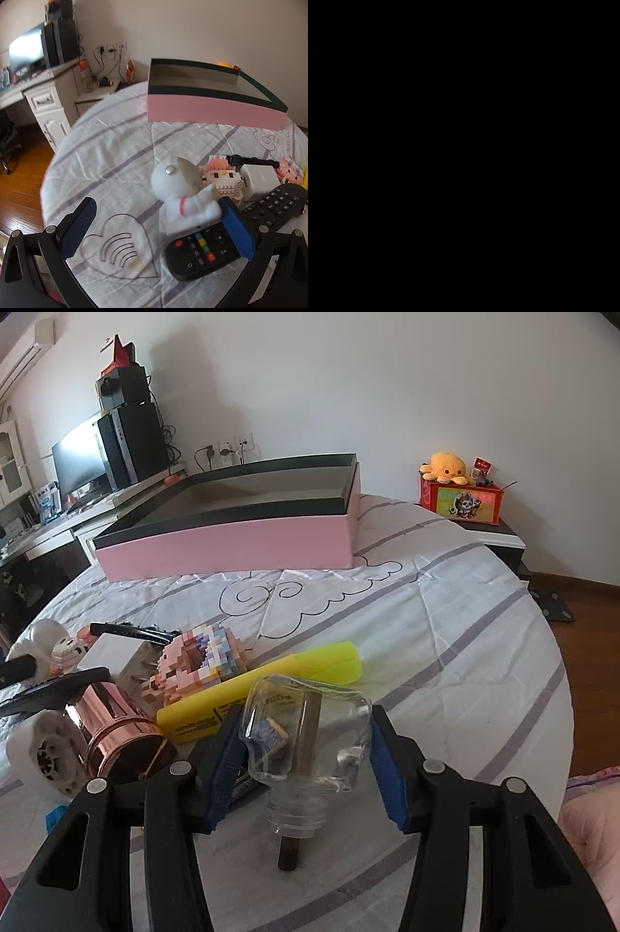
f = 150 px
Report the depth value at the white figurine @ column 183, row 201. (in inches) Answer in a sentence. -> The range from the camera to the white figurine @ column 183, row 201 is 3.7 inches.
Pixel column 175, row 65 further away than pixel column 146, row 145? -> yes
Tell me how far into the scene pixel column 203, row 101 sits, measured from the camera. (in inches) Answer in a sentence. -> Along the camera's viewing axis, pixel column 203, row 101 is 7.9 inches out.
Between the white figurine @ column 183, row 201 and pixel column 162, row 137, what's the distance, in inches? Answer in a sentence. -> Measured point to point, the white figurine @ column 183, row 201 and pixel column 162, row 137 are 4.7 inches apart.
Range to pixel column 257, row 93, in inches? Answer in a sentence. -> The range from the camera to pixel column 257, row 93 is 11.2 inches.
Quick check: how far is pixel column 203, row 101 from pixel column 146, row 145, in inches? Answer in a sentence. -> A straight line from pixel column 203, row 101 to pixel column 146, row 145 would be 4.2 inches long.
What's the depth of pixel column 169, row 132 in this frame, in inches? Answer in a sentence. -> Pixel column 169, row 132 is at a depth of 8.1 inches.
